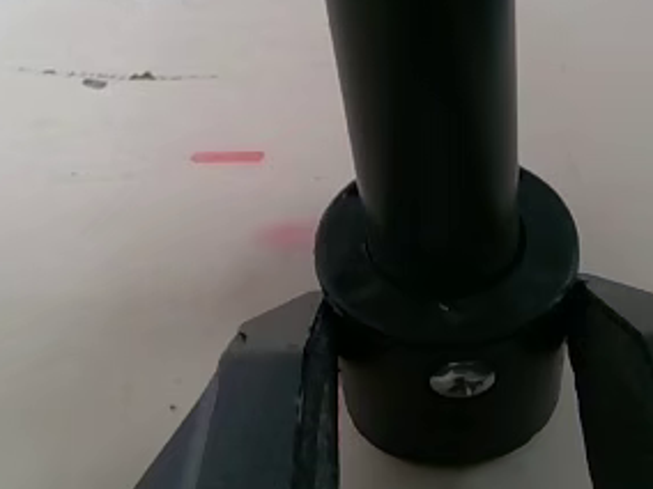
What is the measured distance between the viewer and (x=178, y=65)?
0.156 m

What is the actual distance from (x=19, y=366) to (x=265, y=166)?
4.6 centimetres

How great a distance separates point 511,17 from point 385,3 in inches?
0.46

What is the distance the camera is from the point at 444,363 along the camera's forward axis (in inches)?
3.45

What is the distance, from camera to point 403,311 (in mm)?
89

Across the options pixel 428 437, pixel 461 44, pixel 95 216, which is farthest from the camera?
pixel 95 216

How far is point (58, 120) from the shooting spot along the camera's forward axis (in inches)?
5.84

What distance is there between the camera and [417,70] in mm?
74

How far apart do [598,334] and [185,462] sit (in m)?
0.042

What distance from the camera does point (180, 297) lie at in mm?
123

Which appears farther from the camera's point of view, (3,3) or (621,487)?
(3,3)

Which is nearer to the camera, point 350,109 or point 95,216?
point 350,109

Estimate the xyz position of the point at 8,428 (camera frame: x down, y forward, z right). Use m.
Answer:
(0.022, 0.110, -0.037)

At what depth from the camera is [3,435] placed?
11.0 cm

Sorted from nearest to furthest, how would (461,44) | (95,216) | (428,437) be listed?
(461,44) → (428,437) → (95,216)

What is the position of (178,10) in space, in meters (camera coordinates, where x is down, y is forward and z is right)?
(-0.042, 0.167, -0.026)

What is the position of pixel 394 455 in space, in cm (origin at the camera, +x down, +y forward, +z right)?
(2.4, 10.6, 0.8)

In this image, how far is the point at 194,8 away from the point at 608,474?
11.6 centimetres

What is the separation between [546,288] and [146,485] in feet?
0.138

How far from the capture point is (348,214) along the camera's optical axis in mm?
97

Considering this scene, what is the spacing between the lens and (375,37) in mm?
73
